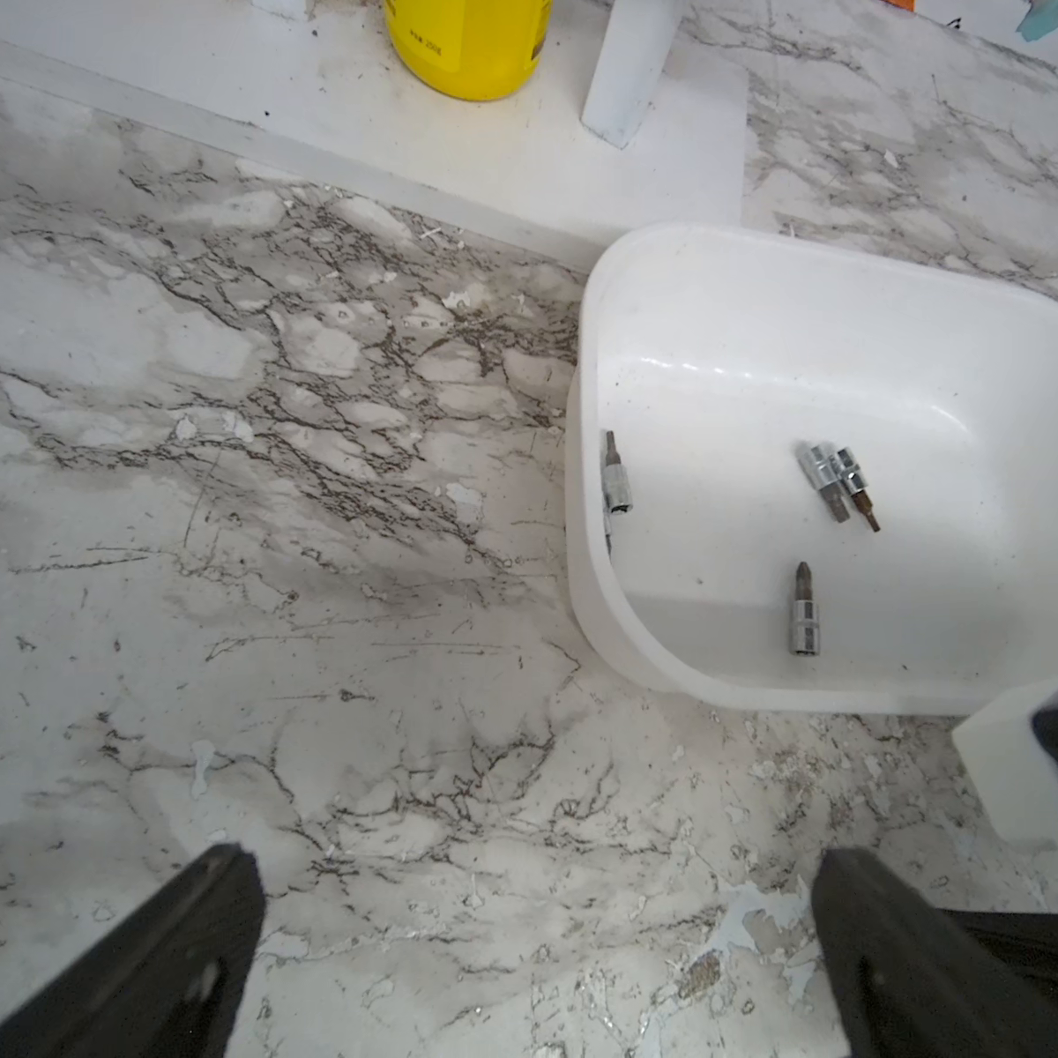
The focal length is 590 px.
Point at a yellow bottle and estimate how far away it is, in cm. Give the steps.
Pixel: (470, 46)
Edges: (396, 50), (541, 50)
Size in the image = 541 - 396 = 145 px
True size ≈ 6.4 cm
Distance from the camera = focal length * true size / size in the image = 590 * 6.4 / 145 = 26.0 cm
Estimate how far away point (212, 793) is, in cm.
18.7
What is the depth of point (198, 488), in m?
0.213
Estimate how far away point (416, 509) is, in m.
0.229
